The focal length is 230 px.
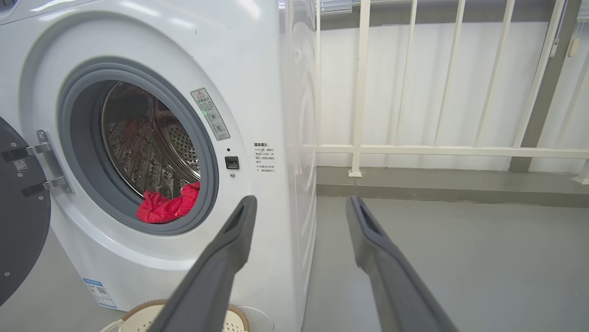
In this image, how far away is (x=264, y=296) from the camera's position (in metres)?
0.472

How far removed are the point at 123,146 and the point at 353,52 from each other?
1.137 m

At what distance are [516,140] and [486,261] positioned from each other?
694 millimetres

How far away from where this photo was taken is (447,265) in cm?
74.2

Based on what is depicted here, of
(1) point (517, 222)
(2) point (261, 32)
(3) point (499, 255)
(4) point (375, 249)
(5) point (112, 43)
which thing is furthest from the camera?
(1) point (517, 222)

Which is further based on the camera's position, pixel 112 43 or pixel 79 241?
pixel 79 241

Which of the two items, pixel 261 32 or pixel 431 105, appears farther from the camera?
pixel 431 105

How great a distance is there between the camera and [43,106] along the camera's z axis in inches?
15.75

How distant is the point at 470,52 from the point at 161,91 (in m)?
1.333

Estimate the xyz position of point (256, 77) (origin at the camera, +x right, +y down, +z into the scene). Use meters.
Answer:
(-0.048, -0.141, 0.294)

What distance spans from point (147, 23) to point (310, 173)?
1.504 ft

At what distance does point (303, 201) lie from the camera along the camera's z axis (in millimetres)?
495

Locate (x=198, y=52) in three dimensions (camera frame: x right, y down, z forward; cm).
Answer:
(-12.5, -17.4, 29.4)

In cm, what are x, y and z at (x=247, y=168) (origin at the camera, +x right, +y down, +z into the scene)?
(-7.5, -2.6, 37.0)

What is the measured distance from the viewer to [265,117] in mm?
313

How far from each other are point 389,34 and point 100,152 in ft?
4.233

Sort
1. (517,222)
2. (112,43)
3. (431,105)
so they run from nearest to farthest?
(112,43) < (517,222) < (431,105)

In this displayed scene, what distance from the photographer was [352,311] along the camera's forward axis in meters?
0.620

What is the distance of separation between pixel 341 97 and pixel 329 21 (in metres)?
0.387

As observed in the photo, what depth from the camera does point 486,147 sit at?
3.687 feet

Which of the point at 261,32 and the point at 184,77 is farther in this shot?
the point at 184,77

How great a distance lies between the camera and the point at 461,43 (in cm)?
101.7

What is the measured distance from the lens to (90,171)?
46.5 cm
